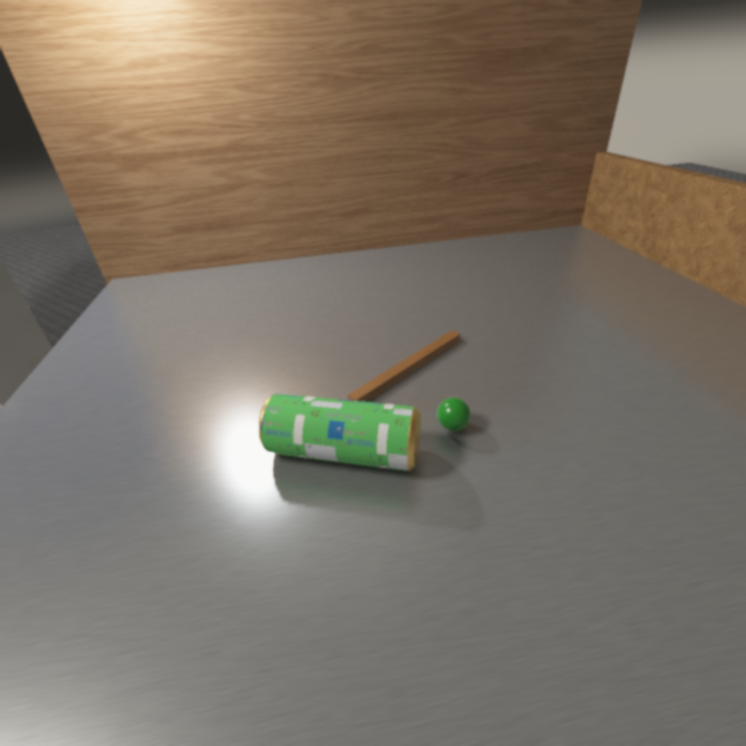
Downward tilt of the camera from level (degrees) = 35
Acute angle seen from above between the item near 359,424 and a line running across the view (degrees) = 13
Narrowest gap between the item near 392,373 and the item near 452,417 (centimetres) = 7.3
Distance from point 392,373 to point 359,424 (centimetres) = 13.1
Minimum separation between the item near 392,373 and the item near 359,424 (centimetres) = 3.7
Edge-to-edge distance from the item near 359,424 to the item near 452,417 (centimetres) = 2.3
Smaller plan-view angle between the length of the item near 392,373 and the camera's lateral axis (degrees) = 44
